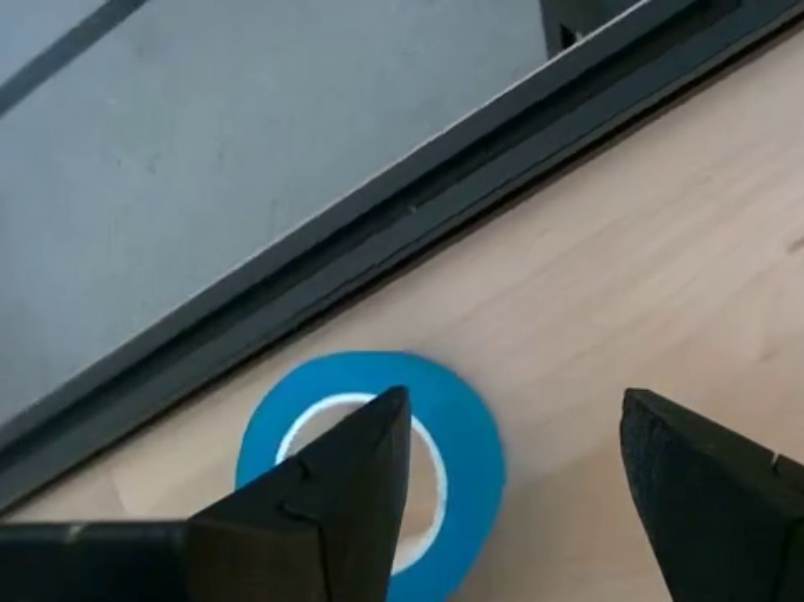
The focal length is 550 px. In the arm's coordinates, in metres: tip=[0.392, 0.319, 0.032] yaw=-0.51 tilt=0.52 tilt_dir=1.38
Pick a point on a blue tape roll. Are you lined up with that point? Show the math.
Blue tape roll: pixel (450, 413)
Going straight down, the gripper lands at: (522, 401)
Error right in the picture ≈ -0.016 m
Error up in the picture ≈ -0.003 m
Picture right, in the arm's axes = (cos(yaw), sin(yaw)) = (cos(-0.51), sin(-0.51)) = (0.873, -0.488)
Picture up, in the arm's axes = (-sin(yaw), cos(yaw)) = (0.488, 0.873)
Move = error right × picture right + error up × picture up = -0.016 × (0.873, -0.488) + (-0.003) × (0.488, 0.873) = (-0.015, 0.005) m
Goal = tip + move = (0.392, 0.319) + (-0.015, 0.005) = (0.377, 0.324) m
Length of the move = √((-0.015)² + 0.005²) = 0.016 m
Lined up (within 0.02 m)? 0.016 < 0.02, so yes
